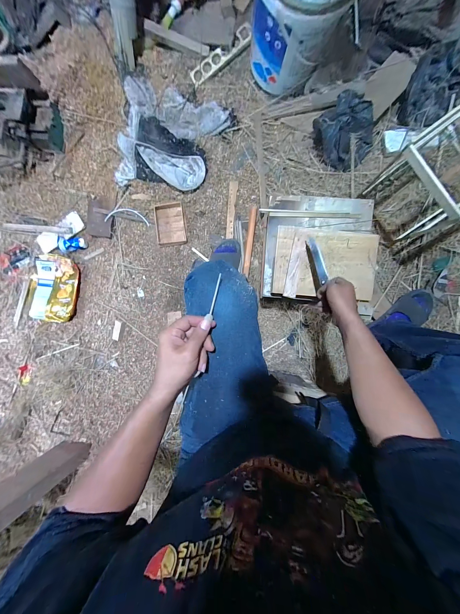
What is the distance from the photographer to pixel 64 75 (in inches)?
32.65

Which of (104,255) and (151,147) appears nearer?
(151,147)

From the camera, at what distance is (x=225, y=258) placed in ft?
2.979

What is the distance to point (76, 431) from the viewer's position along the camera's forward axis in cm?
90.2

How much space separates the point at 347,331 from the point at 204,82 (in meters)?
1.130

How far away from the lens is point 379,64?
2.677 feet

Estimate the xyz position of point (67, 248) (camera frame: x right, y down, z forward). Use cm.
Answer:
(-67.8, -24.2, 93.1)

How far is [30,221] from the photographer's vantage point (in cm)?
100.6

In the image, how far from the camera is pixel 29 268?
988mm

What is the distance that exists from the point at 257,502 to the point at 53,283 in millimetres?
1129

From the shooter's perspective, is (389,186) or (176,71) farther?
(176,71)

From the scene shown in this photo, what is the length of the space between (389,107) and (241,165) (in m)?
0.578

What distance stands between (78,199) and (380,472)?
1.264 m

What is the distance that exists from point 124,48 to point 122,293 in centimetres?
90.8

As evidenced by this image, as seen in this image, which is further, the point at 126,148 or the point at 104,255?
the point at 104,255

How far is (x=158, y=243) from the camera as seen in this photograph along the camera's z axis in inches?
35.98

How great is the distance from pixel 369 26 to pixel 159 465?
6.178 feet

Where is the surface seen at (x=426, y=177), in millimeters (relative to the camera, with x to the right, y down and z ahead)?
(457, -300, 520)

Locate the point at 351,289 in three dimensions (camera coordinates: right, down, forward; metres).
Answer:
(0.274, -0.039, 0.502)

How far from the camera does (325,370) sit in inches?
33.87

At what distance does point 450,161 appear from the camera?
0.778m
